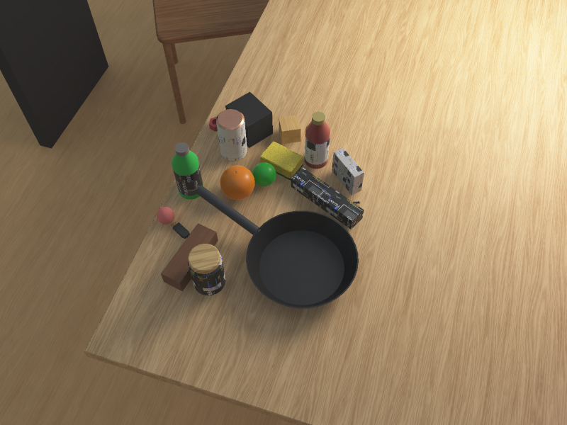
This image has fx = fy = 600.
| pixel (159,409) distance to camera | 1.9 m |
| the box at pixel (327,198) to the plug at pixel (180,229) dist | 0.3 m |
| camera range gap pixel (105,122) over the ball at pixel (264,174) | 1.2 m |
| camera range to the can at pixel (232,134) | 1.4 m |
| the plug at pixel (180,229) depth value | 1.4 m |
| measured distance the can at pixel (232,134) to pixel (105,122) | 1.4 m |
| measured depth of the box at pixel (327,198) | 1.4 m |
